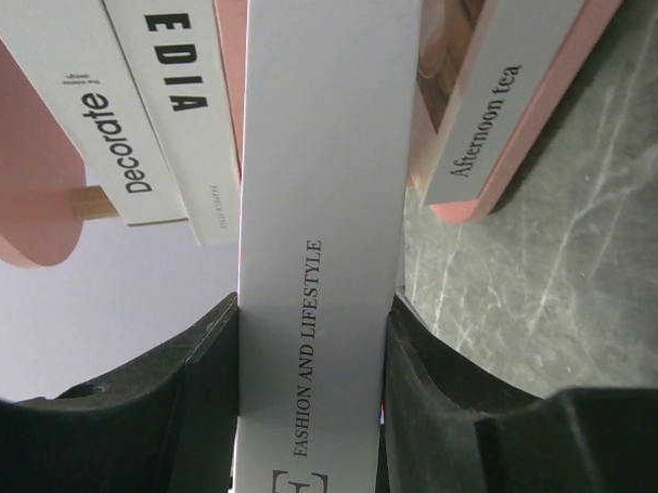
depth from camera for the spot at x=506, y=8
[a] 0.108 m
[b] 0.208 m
b
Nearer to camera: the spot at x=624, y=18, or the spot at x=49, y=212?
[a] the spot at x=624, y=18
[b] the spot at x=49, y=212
a
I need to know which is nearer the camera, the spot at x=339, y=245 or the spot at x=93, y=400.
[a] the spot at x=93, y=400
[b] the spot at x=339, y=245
a
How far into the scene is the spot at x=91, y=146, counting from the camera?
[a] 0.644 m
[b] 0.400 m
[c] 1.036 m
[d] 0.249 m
d
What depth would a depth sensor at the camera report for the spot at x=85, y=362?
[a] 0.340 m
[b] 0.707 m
b
